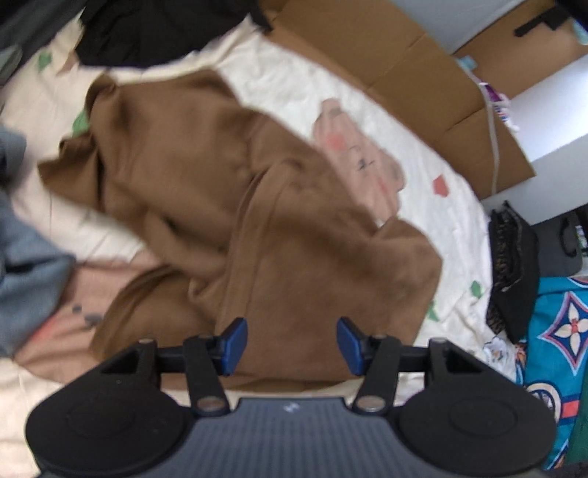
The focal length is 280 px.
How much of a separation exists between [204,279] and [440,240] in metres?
0.40

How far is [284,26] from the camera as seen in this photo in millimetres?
447

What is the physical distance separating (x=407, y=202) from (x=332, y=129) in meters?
0.17

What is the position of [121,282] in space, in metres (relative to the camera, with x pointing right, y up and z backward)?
(-0.149, -0.022, -0.201)

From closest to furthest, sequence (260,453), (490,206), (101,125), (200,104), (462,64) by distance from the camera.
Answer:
(260,453)
(101,125)
(200,104)
(462,64)
(490,206)

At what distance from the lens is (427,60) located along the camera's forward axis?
0.41 metres

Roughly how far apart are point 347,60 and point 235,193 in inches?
19.59

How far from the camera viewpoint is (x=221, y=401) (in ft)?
0.20

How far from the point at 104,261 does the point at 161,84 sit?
0.643ft

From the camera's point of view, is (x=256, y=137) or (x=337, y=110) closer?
(x=256, y=137)

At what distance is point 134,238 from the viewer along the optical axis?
0.702 feet

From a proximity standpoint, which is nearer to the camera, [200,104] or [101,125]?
[101,125]

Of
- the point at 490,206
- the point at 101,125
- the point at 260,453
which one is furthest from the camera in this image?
the point at 490,206

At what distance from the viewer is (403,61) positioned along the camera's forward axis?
17.23 inches

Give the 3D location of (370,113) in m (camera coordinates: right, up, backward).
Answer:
(0.141, 0.268, -0.442)

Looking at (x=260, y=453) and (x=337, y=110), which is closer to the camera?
(x=260, y=453)

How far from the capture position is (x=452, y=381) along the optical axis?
0.202 ft

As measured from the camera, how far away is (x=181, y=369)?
86mm

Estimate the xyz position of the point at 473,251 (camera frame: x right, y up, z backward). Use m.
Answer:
(0.375, 0.013, -0.482)

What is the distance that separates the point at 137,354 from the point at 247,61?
0.41 metres

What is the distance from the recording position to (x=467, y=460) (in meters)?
0.04

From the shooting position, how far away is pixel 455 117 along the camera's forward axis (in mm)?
447

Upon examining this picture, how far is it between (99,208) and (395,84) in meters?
0.60
